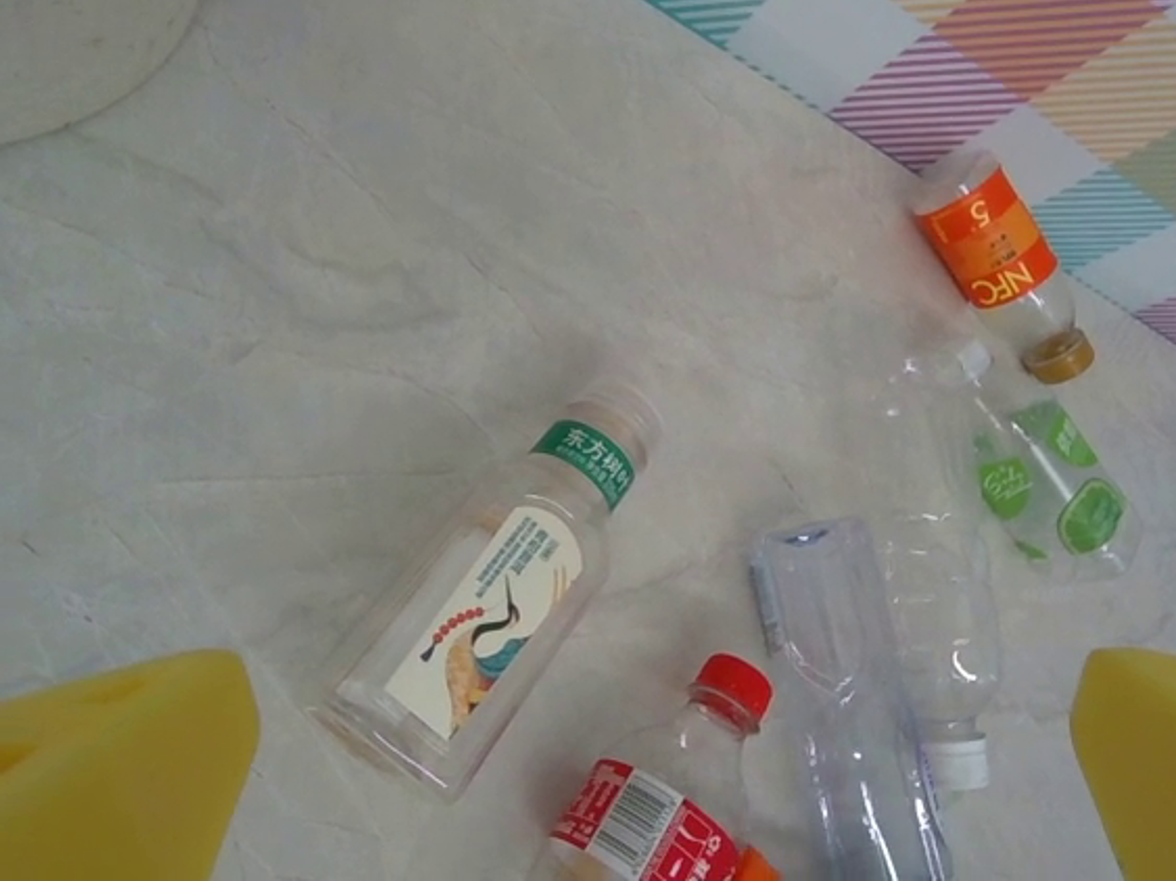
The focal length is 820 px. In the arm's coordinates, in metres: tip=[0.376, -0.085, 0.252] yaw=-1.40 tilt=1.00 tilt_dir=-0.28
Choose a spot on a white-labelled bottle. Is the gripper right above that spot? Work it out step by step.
White-labelled bottle: pixel (491, 610)
Going straight down, the gripper lands at: (276, 721)
Gap right in the picture ~ 0.048 m
Gap up in the picture ~ 0.032 m
Picture right, in the arm's axes = (cos(yaw), sin(yaw)) = (cos(-1.40), sin(-1.40)) = (0.170, -0.985)
Picture up, in the arm's axes = (-sin(yaw), cos(yaw)) = (0.985, 0.170)
Move = gap right * picture right + gap up * picture up = 0.048 * (0.170, -0.985) + 0.032 * (0.985, 0.170) = (0.040, -0.042) m
Goal = tip + move = (0.376, -0.085) + (0.040, -0.042) = (0.416, -0.127) m
Length of the move = sqrt(0.040**2 + (-0.042)**2) = 0.058 m
Lined up (within 0.02 m)? 0.058 >= 0.02, so no
